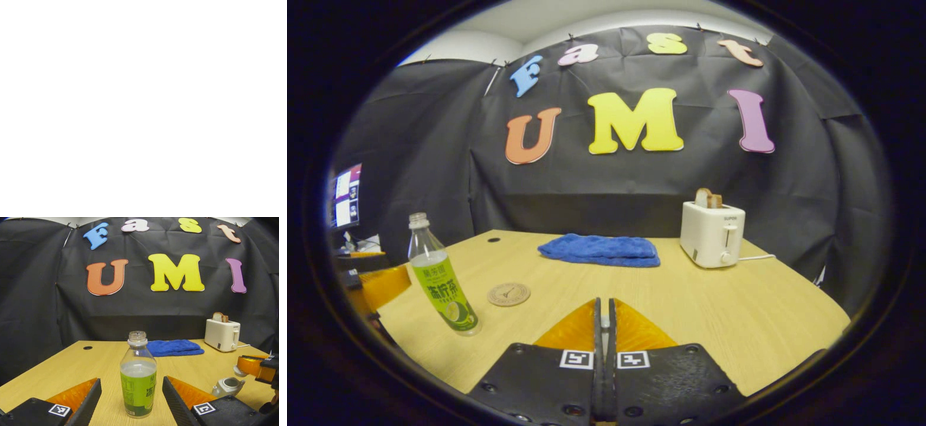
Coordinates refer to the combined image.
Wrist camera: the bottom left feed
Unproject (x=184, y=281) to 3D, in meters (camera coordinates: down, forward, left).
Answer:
(-0.262, 0.646, -0.263)

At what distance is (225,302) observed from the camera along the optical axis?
639mm

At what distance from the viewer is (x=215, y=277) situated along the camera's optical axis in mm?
634

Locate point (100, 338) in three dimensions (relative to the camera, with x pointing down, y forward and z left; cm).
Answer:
(11.8, 71.1, 23.4)

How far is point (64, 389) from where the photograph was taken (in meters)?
0.23

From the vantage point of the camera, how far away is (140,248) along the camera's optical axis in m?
0.66

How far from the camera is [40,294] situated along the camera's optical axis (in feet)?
1.94

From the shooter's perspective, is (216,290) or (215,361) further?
(216,290)

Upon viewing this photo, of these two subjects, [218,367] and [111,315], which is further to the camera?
[111,315]

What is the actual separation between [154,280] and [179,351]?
44.7 cm

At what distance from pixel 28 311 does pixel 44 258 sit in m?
0.46

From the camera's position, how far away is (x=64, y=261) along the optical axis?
70.4 centimetres

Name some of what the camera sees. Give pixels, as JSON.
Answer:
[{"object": "lid", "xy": [239, 374]}]

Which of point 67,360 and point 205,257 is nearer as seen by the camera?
point 67,360

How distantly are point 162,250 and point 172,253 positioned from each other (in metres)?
0.06

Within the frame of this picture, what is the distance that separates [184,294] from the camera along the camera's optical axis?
65.1 cm

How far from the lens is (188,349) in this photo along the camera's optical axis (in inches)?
19.34

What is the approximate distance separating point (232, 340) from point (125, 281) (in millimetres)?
653
